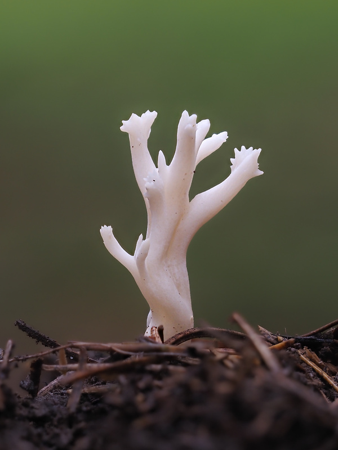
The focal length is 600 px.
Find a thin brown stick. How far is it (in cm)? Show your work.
Location: (114, 367)
Endpoints: (62, 379), (181, 355)
Span in the image = √((181 - 62)² + (379 - 355)²) = 121 px
Physical span ≈ 2.1 cm
Distance = focal length · physical span / span in the image = 600 · 2.1 / 121 = 10.4 cm
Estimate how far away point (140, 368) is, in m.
0.103
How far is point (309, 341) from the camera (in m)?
0.144
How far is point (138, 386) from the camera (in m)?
0.098
